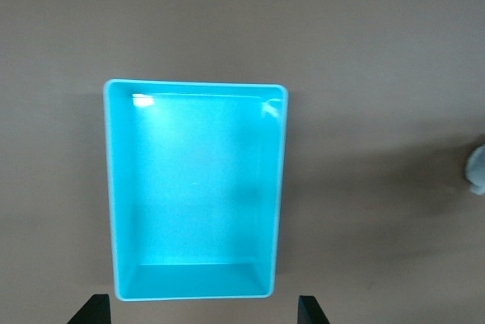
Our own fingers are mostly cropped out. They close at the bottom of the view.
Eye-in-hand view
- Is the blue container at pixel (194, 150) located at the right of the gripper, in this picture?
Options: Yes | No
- No
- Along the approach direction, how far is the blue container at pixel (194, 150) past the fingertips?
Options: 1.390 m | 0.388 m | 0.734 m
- 0.388 m
